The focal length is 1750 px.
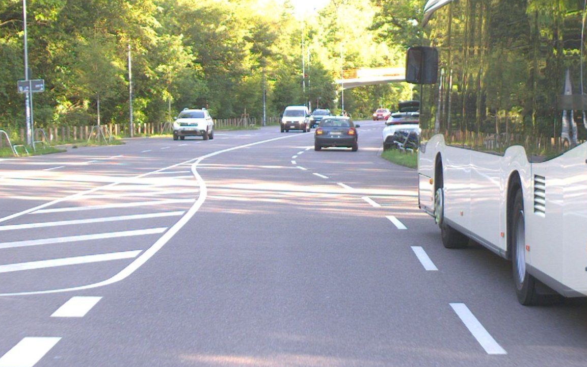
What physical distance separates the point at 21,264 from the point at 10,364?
7539 mm

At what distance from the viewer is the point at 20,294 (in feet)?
51.0

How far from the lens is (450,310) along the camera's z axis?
1460 cm

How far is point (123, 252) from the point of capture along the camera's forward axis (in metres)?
20.2

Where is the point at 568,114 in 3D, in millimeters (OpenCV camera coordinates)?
(1992, -493, 12638)

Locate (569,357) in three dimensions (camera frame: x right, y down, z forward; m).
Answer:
(1.87, 1.17, 11.84)

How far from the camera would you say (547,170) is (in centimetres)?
1319

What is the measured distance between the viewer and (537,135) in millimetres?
13947

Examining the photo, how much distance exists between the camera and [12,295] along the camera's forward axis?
50.5ft

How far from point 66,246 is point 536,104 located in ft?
28.4

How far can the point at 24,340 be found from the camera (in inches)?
488

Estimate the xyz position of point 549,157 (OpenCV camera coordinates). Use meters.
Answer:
(1.95, -0.19, 13.28)

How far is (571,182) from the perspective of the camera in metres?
12.2

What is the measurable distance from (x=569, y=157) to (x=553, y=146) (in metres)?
0.94

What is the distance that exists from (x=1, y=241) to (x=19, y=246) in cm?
72

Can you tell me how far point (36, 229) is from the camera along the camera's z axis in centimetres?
2410

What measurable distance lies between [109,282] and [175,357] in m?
5.24
